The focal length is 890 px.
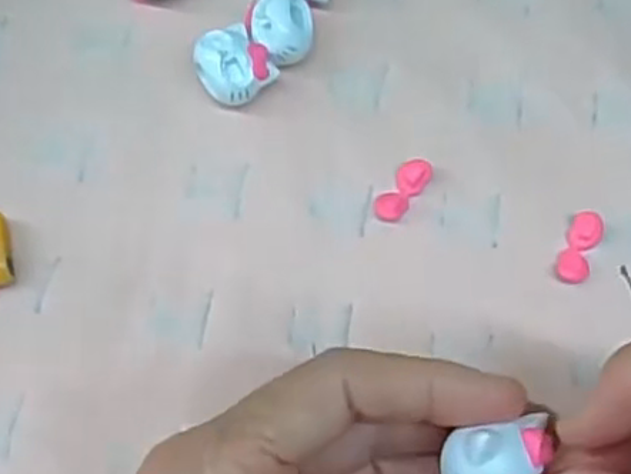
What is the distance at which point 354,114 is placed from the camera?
0.988 ft

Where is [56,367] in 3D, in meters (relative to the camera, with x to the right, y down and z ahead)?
(-0.078, 0.039, 0.268)

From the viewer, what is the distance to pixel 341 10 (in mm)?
315

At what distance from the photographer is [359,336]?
0.275 meters

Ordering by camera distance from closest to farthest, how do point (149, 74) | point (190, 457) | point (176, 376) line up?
point (190, 457) → point (176, 376) → point (149, 74)

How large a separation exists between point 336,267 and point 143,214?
6.4 cm

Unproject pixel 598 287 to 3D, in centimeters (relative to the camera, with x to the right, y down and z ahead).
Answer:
(8.9, 1.6, 28.2)

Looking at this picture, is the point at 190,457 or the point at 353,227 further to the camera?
the point at 353,227

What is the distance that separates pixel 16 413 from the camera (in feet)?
0.865

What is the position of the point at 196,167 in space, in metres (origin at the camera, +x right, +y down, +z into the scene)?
(-0.039, -0.023, 0.292)

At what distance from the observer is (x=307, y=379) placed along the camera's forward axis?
0.648 feet

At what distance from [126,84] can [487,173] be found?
0.125 m

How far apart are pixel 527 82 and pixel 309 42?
76mm

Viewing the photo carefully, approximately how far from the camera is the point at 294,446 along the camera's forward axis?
0.634 ft

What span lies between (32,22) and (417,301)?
0.540ft

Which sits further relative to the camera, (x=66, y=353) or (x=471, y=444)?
(x=66, y=353)

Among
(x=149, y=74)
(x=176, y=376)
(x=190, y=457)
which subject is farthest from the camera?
(x=149, y=74)

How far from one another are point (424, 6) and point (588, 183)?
85 millimetres

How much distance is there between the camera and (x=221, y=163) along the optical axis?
0.293 meters

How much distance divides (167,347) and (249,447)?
0.292ft

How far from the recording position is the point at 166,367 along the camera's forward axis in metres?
0.269

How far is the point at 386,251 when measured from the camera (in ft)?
0.930
